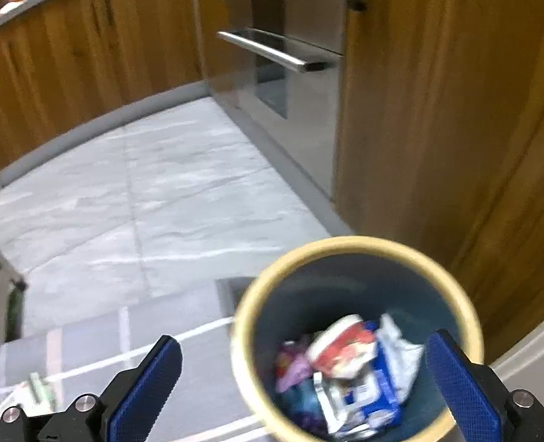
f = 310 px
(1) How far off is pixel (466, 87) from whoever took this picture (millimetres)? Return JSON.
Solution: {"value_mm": 252}
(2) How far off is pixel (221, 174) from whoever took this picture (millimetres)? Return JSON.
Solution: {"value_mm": 940}
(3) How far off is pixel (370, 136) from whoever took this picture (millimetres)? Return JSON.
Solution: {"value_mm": 439}
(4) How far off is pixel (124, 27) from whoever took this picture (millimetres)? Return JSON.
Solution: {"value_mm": 1018}
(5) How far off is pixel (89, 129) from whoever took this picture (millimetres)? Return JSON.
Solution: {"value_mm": 1240}
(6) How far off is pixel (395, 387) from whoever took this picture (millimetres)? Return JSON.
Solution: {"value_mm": 341}
